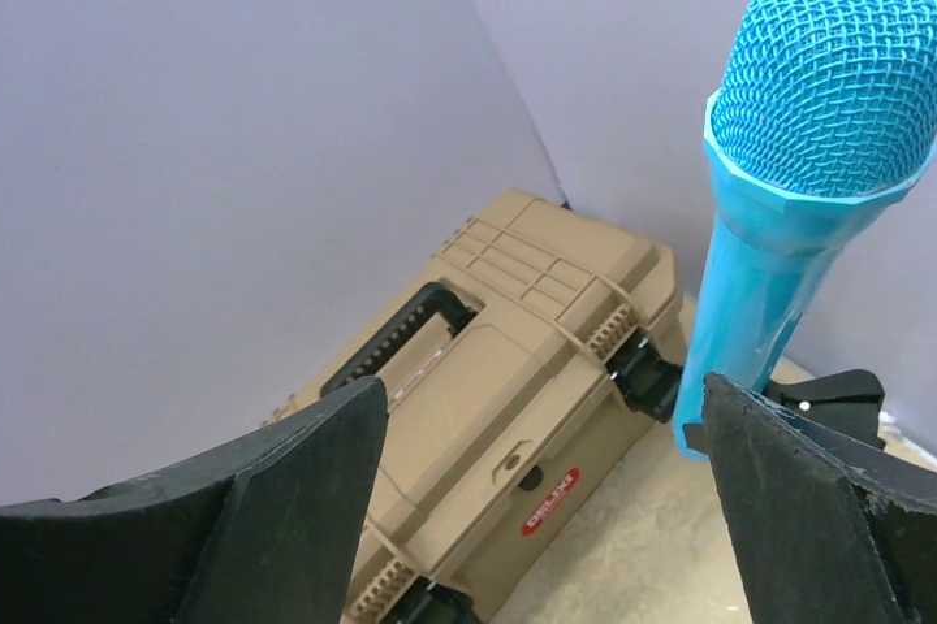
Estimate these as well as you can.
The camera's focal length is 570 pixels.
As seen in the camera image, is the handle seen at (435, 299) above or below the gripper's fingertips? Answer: The handle seen at (435, 299) appears above the gripper's fingertips in the camera image.
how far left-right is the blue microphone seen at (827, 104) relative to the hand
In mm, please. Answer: 53 mm right to line up with the blue microphone seen at (827, 104).
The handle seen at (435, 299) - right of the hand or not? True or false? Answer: false
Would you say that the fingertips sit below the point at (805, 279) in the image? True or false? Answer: True.
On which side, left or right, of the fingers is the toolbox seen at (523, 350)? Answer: Pretty sure it's left.
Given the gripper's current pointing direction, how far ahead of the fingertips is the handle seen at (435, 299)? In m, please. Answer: Close to 0.251 m.
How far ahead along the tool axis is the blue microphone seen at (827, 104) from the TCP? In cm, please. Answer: About 1.5 cm.
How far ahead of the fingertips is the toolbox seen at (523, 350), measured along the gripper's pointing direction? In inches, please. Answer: Something like 8.1 in.
